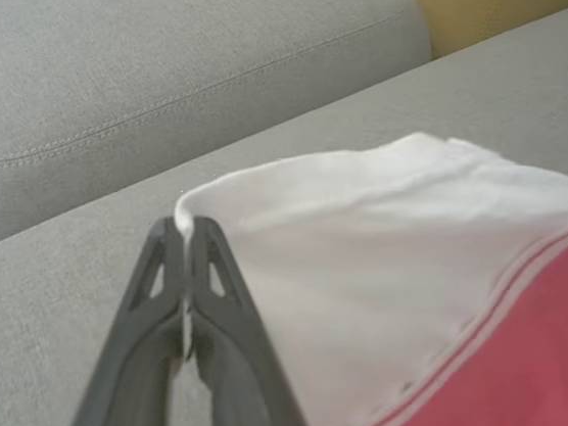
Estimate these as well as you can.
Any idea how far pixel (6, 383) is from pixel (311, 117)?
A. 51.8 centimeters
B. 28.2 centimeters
B. 28.2 centimeters
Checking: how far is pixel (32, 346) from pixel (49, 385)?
2.4 centimeters
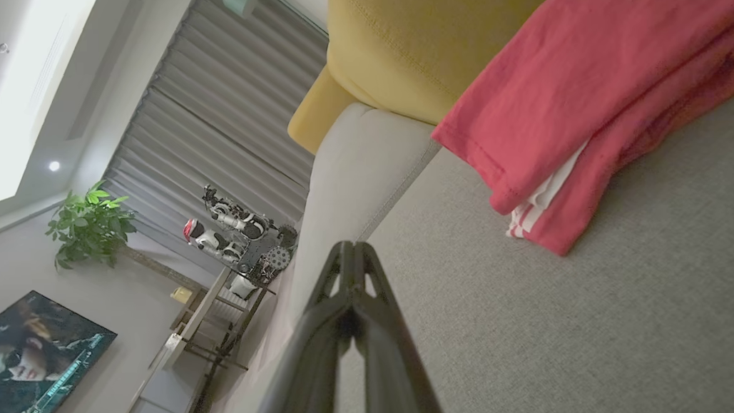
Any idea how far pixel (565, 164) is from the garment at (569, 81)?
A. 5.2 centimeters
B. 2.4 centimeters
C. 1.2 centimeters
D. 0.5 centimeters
A. 5.2 centimeters
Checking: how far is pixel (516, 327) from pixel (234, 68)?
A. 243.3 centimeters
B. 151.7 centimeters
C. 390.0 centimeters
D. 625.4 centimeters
C. 390.0 centimeters
